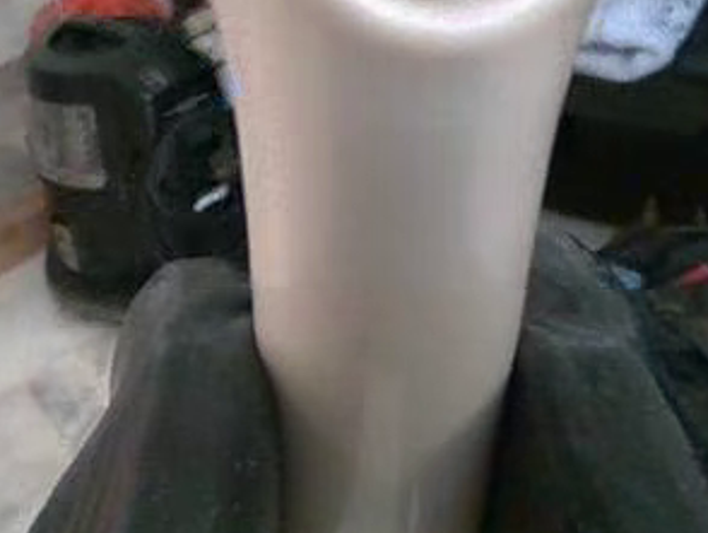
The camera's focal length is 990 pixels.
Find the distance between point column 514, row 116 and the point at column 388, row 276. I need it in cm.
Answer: around 1.4 cm
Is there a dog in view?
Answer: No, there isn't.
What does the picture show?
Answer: A large, smooth beige object fills the middle of a close-up view, with dark grey material on both sides and blurry clutter behind it.
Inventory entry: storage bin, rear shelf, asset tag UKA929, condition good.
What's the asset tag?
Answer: UKA929
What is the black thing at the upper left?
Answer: It's a bulky black object with a pale label on its side, possibly a container or an appliance.
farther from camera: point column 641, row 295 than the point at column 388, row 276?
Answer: yes
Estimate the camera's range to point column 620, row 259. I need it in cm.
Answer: around 99.4 cm
